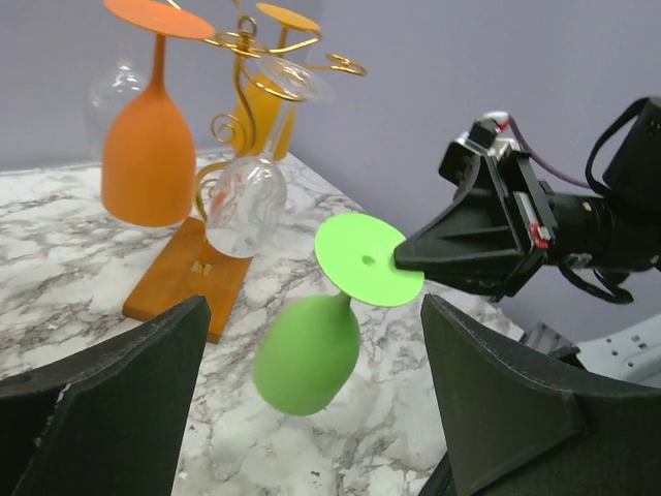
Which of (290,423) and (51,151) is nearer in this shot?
(290,423)

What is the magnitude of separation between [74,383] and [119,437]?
0.022m

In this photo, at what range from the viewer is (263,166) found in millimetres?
372

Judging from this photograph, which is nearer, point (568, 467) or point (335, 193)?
point (568, 467)

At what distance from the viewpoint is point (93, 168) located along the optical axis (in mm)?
688

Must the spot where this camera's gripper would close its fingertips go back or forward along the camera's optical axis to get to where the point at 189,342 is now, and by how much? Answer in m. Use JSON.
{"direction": "back", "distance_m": 0.022}

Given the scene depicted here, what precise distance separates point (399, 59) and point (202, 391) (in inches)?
28.05

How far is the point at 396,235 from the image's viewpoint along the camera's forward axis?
0.274m

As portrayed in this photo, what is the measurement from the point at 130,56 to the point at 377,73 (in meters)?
0.471

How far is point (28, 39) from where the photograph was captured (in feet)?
1.765

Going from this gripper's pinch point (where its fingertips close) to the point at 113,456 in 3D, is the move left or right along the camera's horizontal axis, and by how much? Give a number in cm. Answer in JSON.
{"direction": "left", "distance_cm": 4.0}

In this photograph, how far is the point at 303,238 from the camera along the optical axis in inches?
29.51

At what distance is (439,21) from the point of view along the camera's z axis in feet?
2.452

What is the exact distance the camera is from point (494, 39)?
2.301 ft

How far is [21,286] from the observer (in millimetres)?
467

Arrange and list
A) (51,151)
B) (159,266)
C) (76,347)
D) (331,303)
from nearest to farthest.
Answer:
(331,303), (76,347), (159,266), (51,151)

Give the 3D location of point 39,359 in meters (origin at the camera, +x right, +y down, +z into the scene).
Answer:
(-0.303, 0.109, 0.412)

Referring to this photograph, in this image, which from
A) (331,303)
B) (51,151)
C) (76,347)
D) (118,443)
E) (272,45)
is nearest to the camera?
(118,443)

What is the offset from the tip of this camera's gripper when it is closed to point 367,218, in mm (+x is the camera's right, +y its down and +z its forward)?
(29, -42, 124)

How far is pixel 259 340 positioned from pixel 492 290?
33.7cm

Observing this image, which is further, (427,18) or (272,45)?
(272,45)

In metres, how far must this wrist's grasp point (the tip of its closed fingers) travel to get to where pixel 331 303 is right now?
0.137

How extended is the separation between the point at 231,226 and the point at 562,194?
27.6cm

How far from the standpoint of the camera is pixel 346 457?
1.471ft

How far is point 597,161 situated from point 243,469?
0.667 meters

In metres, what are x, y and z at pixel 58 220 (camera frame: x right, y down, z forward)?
(-0.391, -0.046, 0.568)

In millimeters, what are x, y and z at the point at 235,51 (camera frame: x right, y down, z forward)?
(-93, -192, 381)
